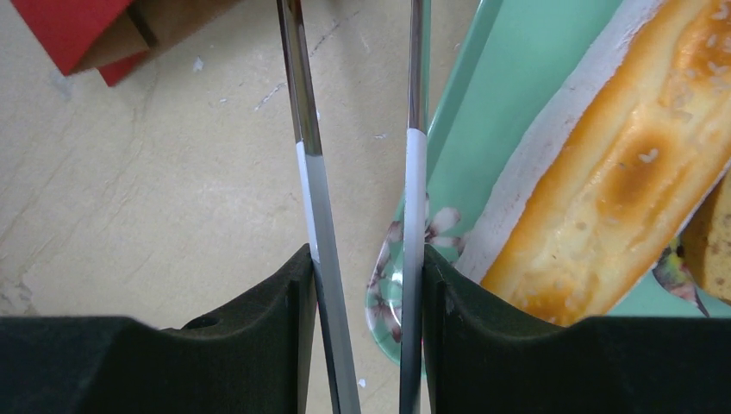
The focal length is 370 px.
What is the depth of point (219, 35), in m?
0.198
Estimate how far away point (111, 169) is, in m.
0.222
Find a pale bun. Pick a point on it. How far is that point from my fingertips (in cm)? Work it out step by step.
Where the fingertips would meet: at (368, 251), depth ~ 15.0 cm
Pale bun: at (615, 167), depth ~ 14.5 cm
Ahead = object depth - fingertip depth = 14.5 - 15.0 = -0.5 cm
Right of the fingertips ~ 9.7 cm
Down from the fingertips ~ -3.3 cm
Straight-line distance = sqrt(ahead**2 + right**2 + down**2) = sqrt((-0.5)**2 + 9.7**2 + (-3.3)**2) = 10.3 cm
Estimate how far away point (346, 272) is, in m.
0.218
